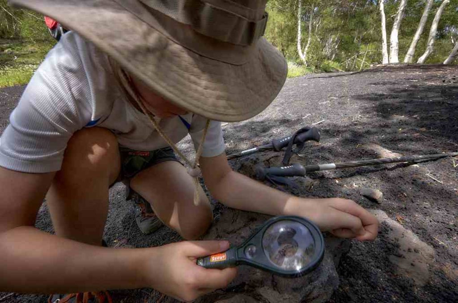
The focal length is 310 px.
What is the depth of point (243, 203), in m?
0.601
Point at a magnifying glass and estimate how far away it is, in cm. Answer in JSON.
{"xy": [275, 248], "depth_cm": 43.3}
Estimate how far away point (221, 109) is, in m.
0.349
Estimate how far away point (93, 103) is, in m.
0.438
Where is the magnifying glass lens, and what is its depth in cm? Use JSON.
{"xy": [288, 245], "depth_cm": 43.5}
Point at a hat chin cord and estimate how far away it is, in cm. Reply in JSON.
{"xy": [140, 101], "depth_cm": 42.8}
